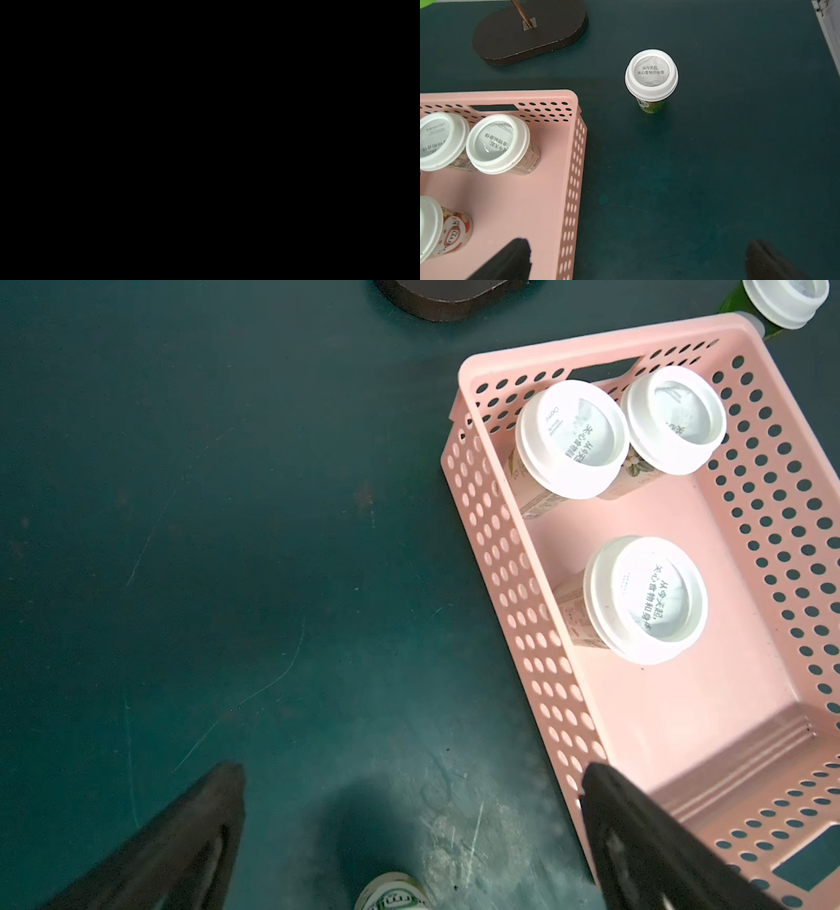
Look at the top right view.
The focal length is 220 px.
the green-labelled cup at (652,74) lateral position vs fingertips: Right by 2.3 centimetres
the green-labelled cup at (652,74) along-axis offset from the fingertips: 24.2 centimetres
